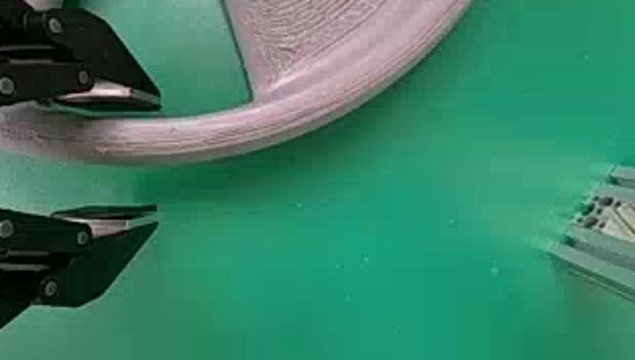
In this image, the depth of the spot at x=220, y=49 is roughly 0.188 metres.
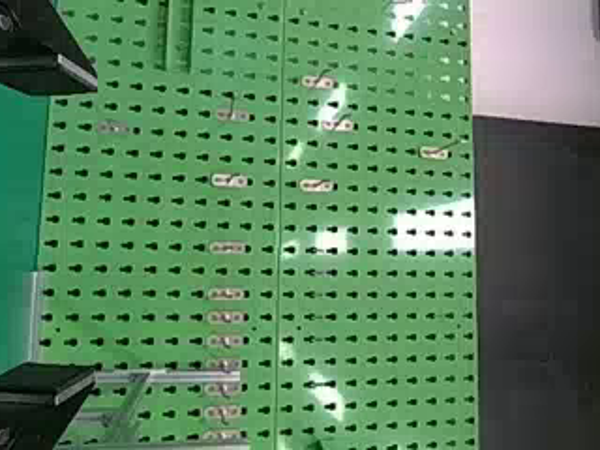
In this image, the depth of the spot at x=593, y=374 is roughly 1.165 metres.
